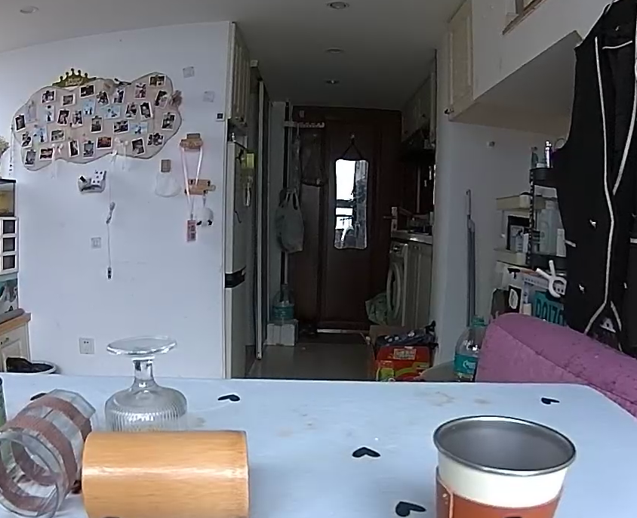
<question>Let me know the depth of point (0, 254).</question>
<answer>240.1cm</answer>
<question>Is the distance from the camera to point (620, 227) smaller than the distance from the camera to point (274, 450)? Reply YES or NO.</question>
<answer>NO</answer>
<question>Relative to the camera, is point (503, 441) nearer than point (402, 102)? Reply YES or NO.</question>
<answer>YES</answer>
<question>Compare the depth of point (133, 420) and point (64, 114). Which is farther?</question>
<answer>point (64, 114)</answer>
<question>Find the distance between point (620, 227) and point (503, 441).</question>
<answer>72.6cm</answer>
